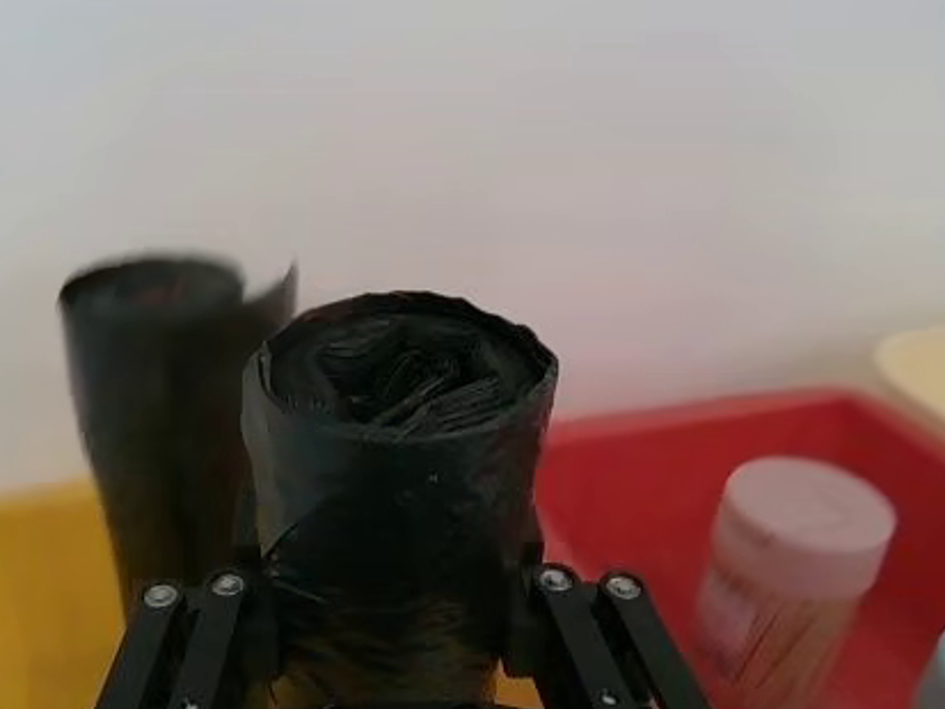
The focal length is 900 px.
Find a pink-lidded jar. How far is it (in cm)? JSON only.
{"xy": [801, 529], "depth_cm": 28.2}
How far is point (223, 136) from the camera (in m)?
0.301
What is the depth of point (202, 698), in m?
0.128
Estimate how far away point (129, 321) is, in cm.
21.2
